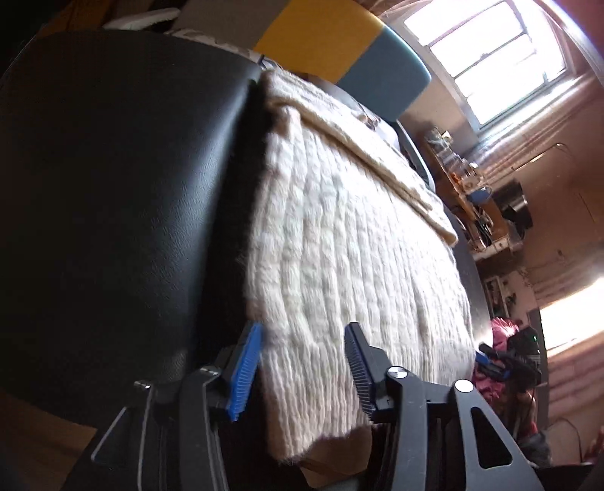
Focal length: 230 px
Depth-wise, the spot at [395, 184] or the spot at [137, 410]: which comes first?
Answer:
The spot at [137, 410].
